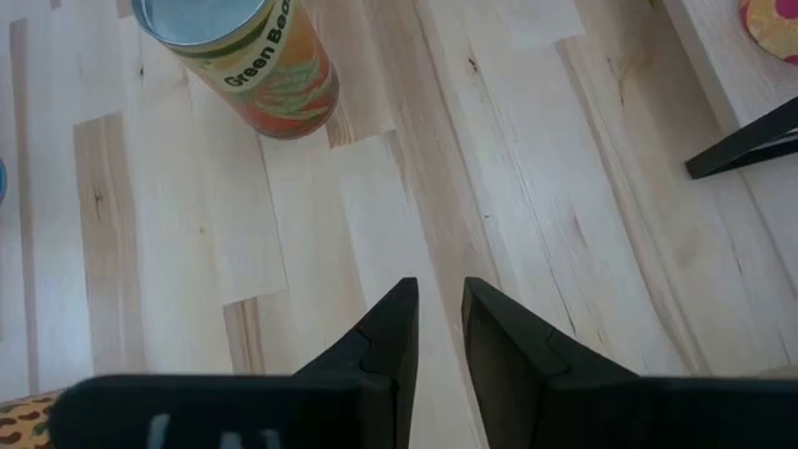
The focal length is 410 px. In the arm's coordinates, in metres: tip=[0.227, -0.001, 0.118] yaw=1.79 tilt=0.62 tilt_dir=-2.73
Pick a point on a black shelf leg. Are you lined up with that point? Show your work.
Black shelf leg: pixel (748, 142)
Spot straight below the gripper: (453, 315)
Error right in the image ≈ 0.138 m
Error up in the image ≈ 0.074 m
Image right, in the arm's axes = (cos(yaw), sin(yaw)) = (cos(1.79), sin(1.79)) = (-0.217, 0.976)
Image up, in the arm's axes = (-sin(yaw), cos(yaw)) = (-0.976, -0.217)
Move = error right · image right + error up · image up = 0.138 · (-0.217, 0.976) + 0.074 · (-0.976, -0.217) = (-0.102, 0.119) m
New position = tip + move = (0.227, -0.001) + (-0.102, 0.119) = (0.125, 0.118) m
Distance to move = √((-0.102)² + 0.119²) = 0.157 m
Lined up (within 0.02 m)? 0.157 ≥ 0.02, so no
